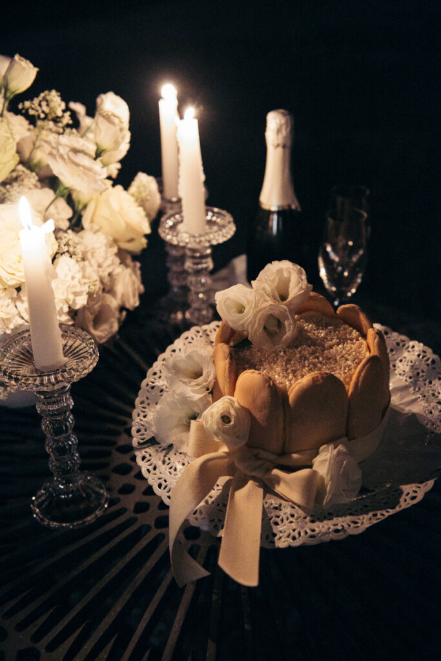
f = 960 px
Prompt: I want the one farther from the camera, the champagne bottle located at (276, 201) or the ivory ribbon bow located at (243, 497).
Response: the champagne bottle

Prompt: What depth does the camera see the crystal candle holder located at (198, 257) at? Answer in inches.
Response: around 45.4 inches

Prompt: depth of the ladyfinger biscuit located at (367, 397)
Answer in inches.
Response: around 32.8 inches

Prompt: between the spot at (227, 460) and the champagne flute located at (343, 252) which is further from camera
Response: the champagne flute located at (343, 252)

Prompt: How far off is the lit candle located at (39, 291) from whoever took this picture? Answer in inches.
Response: around 32.3 inches

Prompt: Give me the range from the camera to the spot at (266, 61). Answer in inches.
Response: around 49.8 inches

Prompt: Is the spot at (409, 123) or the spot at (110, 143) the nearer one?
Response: the spot at (110, 143)

